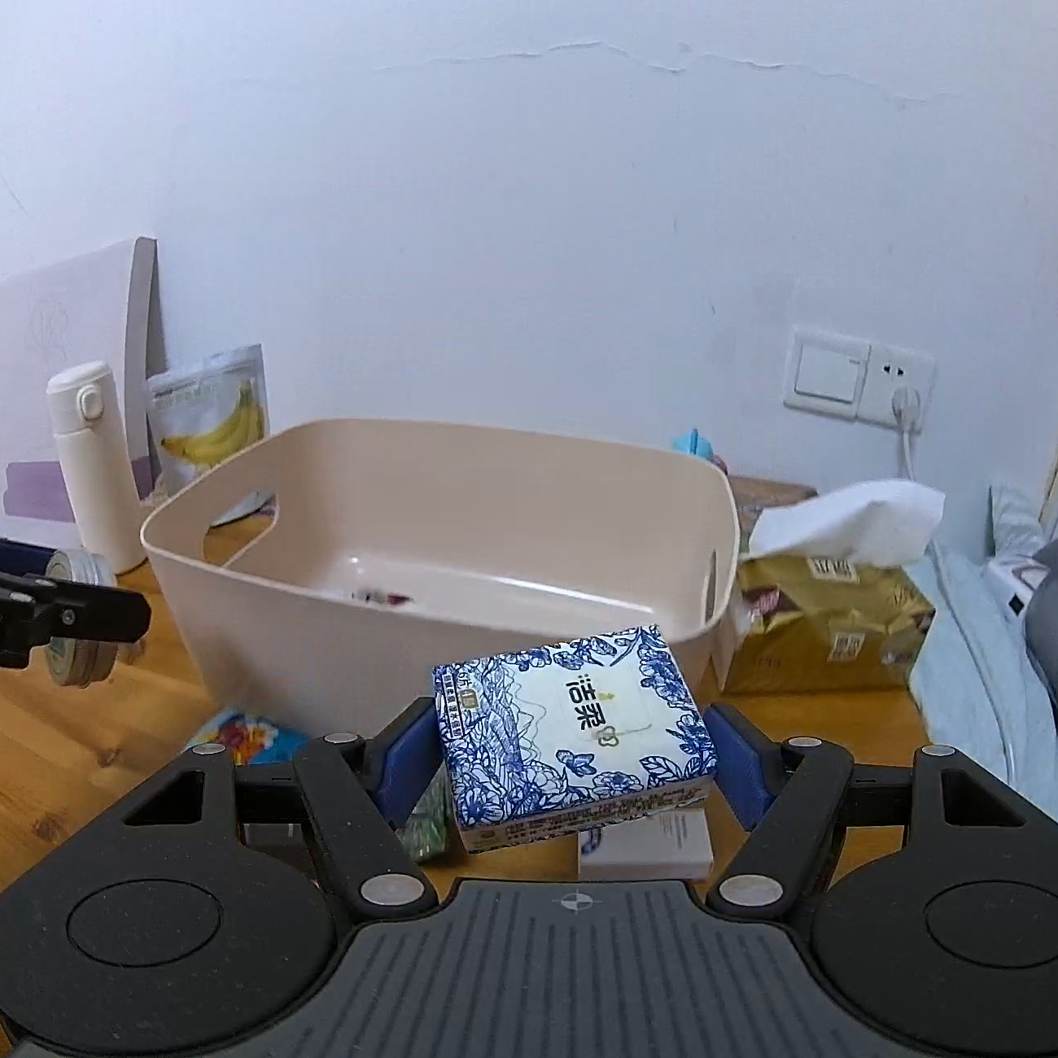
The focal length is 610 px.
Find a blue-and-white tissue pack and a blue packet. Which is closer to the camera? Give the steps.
Blue-and-white tissue pack: at (577, 732), depth ≈ 12.8 cm
Blue packet: at (243, 732), depth ≈ 27.6 cm
Depths: 12.8 < 27.6
Closer to the camera: blue-and-white tissue pack
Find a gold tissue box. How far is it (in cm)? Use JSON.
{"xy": [825, 627], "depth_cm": 32.7}
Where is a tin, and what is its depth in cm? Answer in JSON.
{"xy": [82, 663], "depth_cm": 16.2}
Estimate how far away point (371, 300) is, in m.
0.60
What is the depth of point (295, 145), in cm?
50.5
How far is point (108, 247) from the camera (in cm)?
53.0
